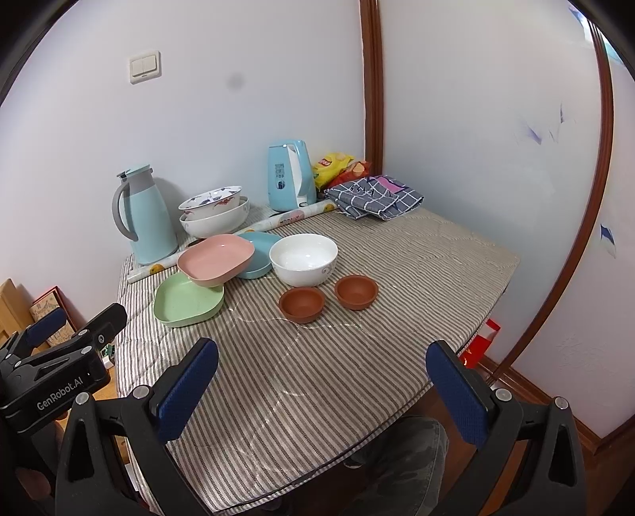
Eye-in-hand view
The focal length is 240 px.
Suppose two copies of the pink plate seen at (x=221, y=257) slid sideways at the same speed in opposite directions. Which way, left or right, is the one that exits the photo last going? Answer in JSON.
Answer: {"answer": "right"}
With 12 o'clock as straight ahead, which is closer to the direction of the pink plate seen at (x=221, y=257) for a viewer at the camera looking where it looks: 9 o'clock or 3 o'clock? Answer in JSON.
Answer: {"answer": "9 o'clock"}
